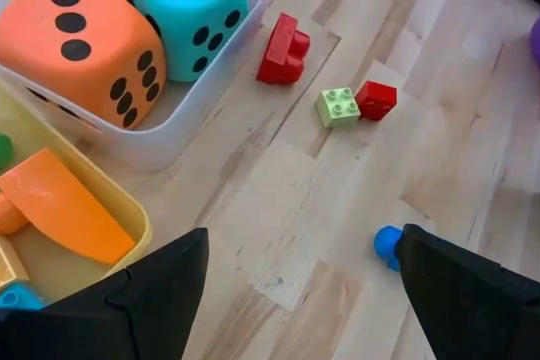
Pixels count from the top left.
Operator: how far do my fingers have to go to hit the yellow tray at x=62, y=271, each way
Reply in plain English.
Robot: Go 16.1 cm left, 8.2 cm down and 9.7 cm forward.
Operator: how far forward along the gripper's axis is the red block at x=288, y=44 relative to the finger tips
Reply in plain English.
Robot: About 23.7 cm along the axis.
Operator: Is the light blue block at x=197, y=24 beyond where the jaws end up after a 9.2 cm advance along their pointing direction? (yes/no)
Robot: yes
Operator: Give the lateral move that would center the gripper on the light blue block at x=197, y=24. Reply in plain English.
Robot: Close to 6.6 cm left.
Operator: What three-part shift, in the hand's frame, reaches the green block at x=337, y=108? Reply in plain English.
Robot: 5.0 cm right, 1.7 cm up and 21.6 cm forward.
